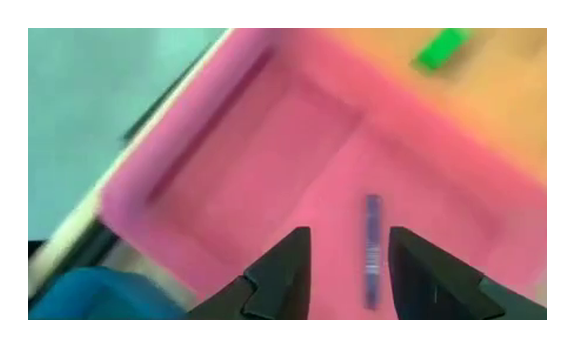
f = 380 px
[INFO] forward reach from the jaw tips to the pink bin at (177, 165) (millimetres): 194
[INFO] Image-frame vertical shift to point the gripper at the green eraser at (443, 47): up
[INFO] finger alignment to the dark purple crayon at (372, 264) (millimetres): 29 to the right; 108 down
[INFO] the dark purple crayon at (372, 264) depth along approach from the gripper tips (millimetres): 162
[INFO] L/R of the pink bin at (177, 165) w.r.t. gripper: left
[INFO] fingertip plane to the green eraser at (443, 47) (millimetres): 233
